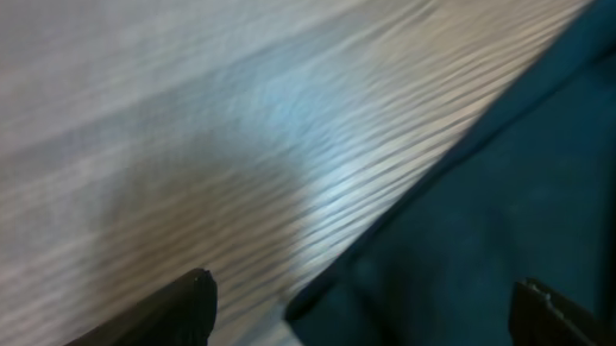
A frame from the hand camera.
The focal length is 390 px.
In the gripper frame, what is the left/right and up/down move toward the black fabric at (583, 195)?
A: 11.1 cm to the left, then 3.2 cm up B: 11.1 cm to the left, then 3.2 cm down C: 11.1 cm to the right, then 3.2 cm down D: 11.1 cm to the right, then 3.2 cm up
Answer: C
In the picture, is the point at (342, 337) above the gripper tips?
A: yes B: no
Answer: B
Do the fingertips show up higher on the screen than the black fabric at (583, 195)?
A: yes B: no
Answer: B
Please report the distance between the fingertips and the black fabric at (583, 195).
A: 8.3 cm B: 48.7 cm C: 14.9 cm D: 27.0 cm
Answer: C
